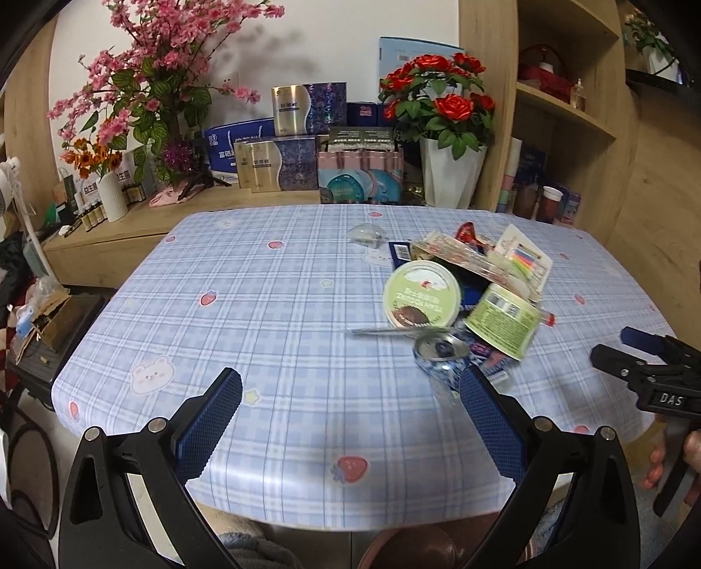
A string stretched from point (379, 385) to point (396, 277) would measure 120 millimeters.
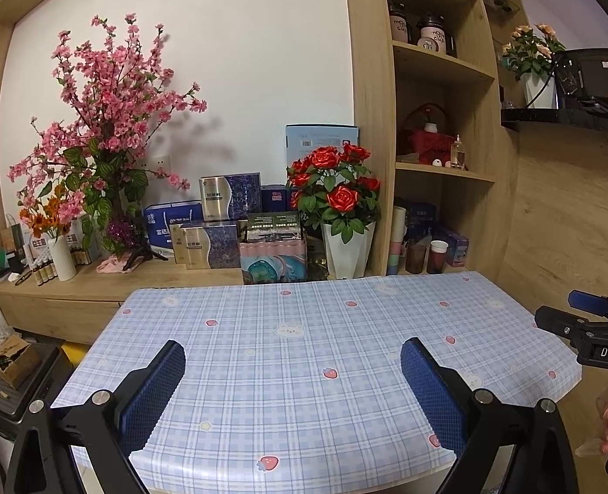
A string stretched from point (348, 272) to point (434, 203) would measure 588 millimeters.
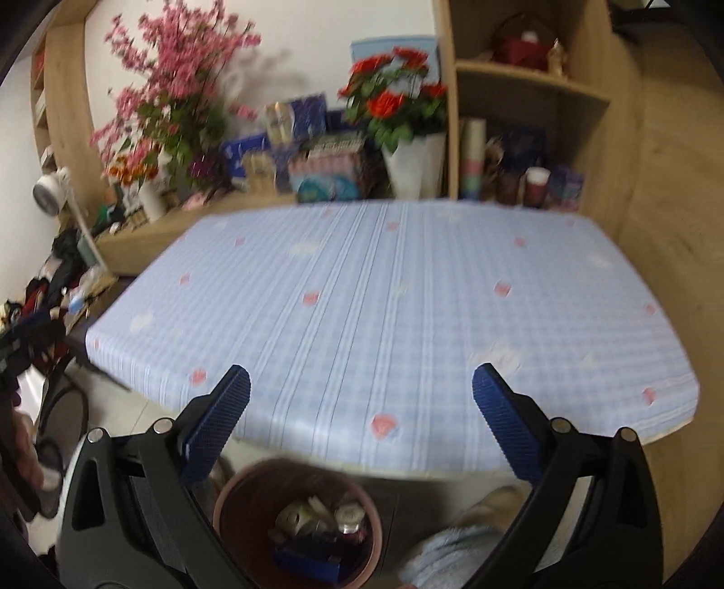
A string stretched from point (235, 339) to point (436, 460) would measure 307 millimeters.
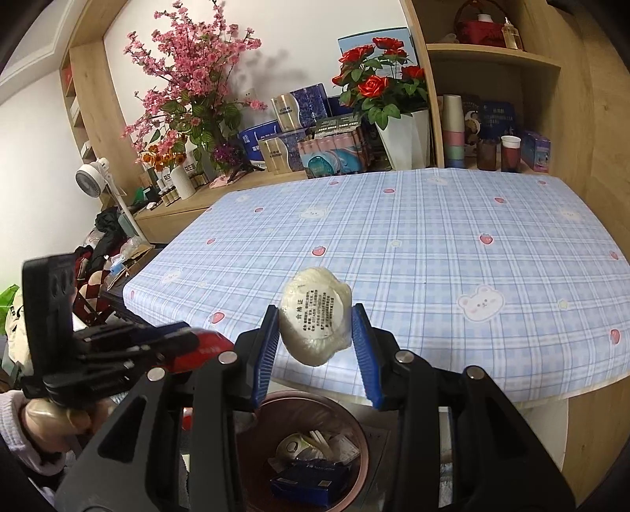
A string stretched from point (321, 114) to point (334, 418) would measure 952 millimeters.
